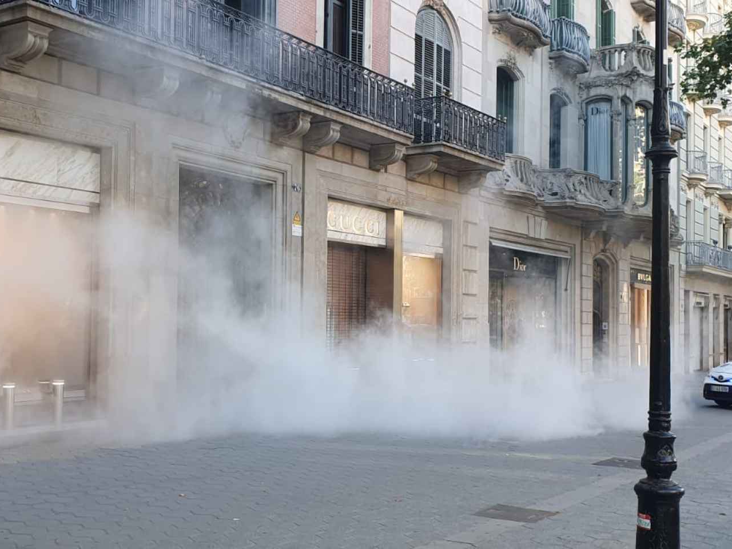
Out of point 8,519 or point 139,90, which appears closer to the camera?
point 8,519

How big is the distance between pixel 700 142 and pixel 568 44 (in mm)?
13491

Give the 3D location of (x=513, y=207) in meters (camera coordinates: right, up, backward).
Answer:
(3.20, 1.46, -18.48)

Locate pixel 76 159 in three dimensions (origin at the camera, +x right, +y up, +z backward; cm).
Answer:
(-328, 130, -984)

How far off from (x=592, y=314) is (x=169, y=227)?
14.4m

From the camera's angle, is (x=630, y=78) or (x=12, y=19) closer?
(x=12, y=19)

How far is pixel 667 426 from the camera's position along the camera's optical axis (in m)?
4.62

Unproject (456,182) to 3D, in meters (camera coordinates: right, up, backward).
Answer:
(1.74, 1.77, -16.52)

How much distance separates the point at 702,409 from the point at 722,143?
70.6ft

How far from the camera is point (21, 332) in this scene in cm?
943

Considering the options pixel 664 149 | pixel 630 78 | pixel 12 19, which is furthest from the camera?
pixel 630 78

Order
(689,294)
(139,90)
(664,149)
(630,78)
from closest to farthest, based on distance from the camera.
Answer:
(664,149), (139,90), (630,78), (689,294)

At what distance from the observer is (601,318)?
23056 millimetres

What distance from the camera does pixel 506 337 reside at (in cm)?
1899

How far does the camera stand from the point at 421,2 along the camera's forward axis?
15695 millimetres

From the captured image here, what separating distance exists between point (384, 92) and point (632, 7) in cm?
1411

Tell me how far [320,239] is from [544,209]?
316 inches

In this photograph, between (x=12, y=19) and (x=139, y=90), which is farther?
(x=139, y=90)

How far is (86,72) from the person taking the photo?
9.69 m

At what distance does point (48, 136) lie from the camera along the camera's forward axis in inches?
369

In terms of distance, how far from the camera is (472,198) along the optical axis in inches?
668

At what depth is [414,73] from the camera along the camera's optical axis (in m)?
15.5

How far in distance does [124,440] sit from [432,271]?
8270 mm
